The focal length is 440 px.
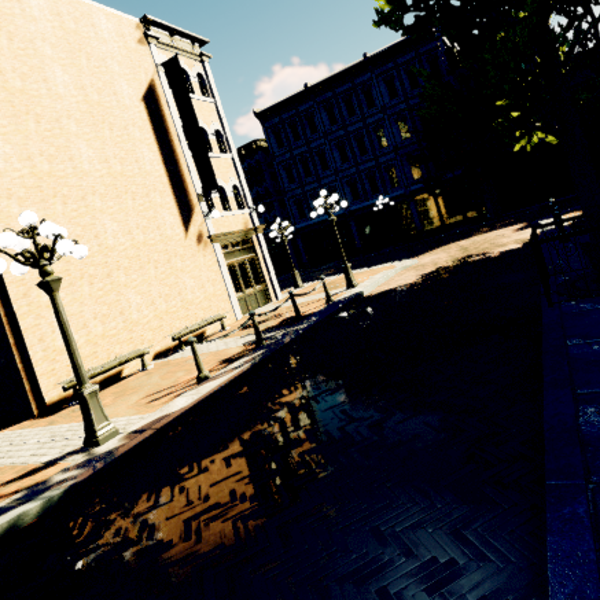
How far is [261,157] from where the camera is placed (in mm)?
37055

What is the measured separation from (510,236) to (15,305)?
54.4 ft

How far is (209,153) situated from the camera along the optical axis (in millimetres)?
17756

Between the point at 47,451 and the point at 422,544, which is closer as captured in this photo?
the point at 422,544

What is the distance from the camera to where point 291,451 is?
5.03 m

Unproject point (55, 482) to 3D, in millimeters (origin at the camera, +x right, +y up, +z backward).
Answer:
(-3105, -2293, -6148)

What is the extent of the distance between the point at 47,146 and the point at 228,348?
24.4 feet

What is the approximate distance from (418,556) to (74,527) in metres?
3.80

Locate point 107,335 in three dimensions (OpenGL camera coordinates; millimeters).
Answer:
(-5277, -907, -12745)

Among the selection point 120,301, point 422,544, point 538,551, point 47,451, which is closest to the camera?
point 538,551

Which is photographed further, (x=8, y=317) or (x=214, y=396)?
(x=8, y=317)

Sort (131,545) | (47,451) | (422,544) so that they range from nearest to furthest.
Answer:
(422,544), (131,545), (47,451)

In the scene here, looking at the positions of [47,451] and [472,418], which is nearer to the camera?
[472,418]

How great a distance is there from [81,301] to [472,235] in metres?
18.4

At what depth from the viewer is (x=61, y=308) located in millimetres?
7011

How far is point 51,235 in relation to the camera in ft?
21.8

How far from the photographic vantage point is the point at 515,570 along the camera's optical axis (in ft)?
8.48

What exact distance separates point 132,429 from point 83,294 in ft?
20.7

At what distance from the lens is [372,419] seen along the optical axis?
5099mm

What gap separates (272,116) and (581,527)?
118 ft

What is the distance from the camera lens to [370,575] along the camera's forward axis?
9.63 ft

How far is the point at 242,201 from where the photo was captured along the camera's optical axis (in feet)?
63.1

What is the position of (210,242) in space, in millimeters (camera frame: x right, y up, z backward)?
(-3344, 2272, -16831)
